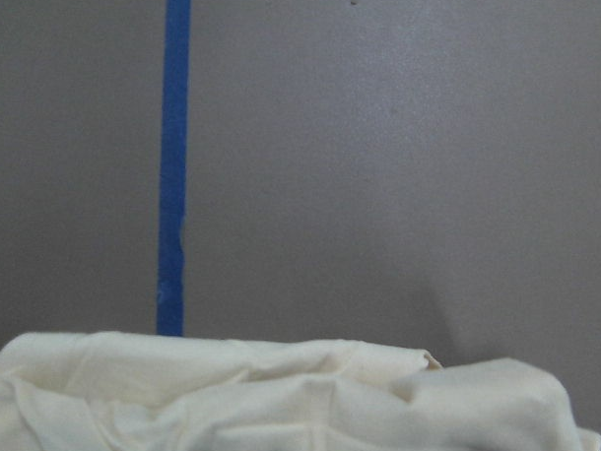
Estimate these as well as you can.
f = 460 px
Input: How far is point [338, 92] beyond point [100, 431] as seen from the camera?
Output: 3.4 centimeters
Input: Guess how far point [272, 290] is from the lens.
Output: 17.9 centimeters
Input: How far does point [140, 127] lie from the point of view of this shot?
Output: 18.3 centimeters
